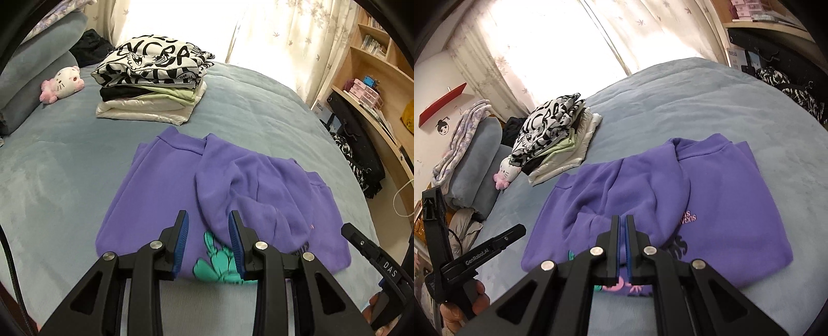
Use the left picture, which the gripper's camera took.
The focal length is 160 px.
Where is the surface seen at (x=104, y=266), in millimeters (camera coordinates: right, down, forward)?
(-48, 42, 55)

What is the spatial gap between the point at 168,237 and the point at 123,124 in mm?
387

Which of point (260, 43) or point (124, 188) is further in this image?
point (260, 43)

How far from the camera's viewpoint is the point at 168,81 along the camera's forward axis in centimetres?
32.8

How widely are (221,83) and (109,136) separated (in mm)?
562

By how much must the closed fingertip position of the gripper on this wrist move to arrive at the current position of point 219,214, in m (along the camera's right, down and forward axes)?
(0.019, 0.019, 0.087)

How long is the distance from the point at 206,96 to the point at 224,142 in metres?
0.299

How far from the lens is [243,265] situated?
0.066 metres

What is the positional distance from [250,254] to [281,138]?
1.640 ft

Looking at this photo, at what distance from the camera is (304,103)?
2.840 ft

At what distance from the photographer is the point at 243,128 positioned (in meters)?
0.462

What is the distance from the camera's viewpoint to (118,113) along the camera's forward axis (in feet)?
1.234

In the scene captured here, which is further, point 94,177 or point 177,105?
point 177,105

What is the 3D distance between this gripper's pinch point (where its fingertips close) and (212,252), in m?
0.100

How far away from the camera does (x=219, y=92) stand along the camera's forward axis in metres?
0.588

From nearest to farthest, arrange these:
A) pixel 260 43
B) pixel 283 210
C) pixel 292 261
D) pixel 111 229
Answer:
pixel 292 261
pixel 111 229
pixel 283 210
pixel 260 43

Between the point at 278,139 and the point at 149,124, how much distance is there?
15.40 inches

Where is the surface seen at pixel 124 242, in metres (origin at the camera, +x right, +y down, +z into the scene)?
(-0.113, 0.093, 0.189)

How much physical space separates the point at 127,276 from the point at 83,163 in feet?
1.002

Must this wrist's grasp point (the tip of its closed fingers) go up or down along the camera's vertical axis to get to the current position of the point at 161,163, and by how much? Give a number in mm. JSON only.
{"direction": "up", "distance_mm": 58}

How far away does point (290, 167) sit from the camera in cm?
32.6

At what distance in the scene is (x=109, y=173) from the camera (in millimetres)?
264

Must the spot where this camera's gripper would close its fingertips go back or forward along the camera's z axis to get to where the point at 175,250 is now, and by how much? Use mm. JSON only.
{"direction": "back", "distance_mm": 57}

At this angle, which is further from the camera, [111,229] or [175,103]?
[175,103]

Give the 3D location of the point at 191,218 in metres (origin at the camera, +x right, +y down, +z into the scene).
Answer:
(-0.023, 0.066, 0.243)

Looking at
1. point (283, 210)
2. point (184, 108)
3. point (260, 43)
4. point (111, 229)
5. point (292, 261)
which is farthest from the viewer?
point (260, 43)

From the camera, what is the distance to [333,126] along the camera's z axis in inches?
35.93
